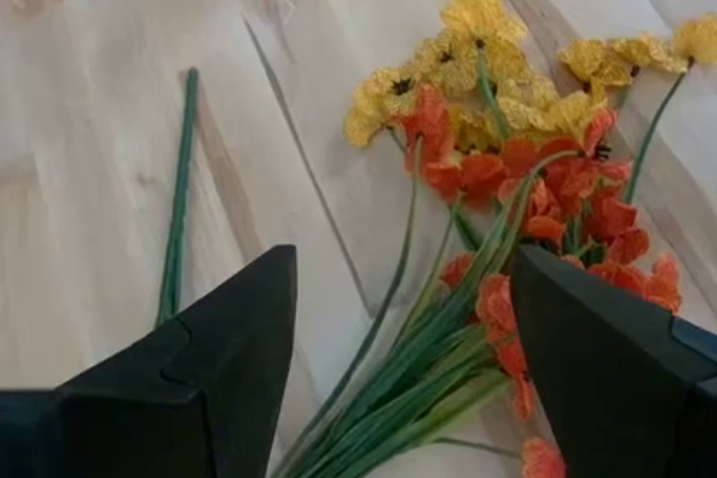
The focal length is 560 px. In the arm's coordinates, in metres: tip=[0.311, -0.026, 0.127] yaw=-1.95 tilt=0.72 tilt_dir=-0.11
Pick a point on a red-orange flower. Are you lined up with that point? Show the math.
Red-orange flower: at (542, 459)
Going straight down, the gripper lands at: (455, 316)
Offset right in the image: about 0.026 m
Offset up in the image: about -0.048 m
Image right, in the arm's axes = (cos(yaw), sin(yaw)) = (cos(-1.95), sin(-1.95)) = (-0.370, -0.929)
Image up, in the arm's axes = (-sin(yaw), cos(yaw)) = (0.929, -0.370)
Move = offset right * image right + offset up * image up = 0.026 * (-0.370, -0.929) + (-0.048) * (0.929, -0.370) = (-0.054, -0.006) m
Goal = tip + move = (0.311, -0.026) + (-0.054, -0.006) = (0.257, -0.032) m
Length of the move = sqrt((-0.054)^2 + (-0.006)^2) = 0.054 m
Lined up (within 0.02 m)? 0.054 >= 0.02, so no
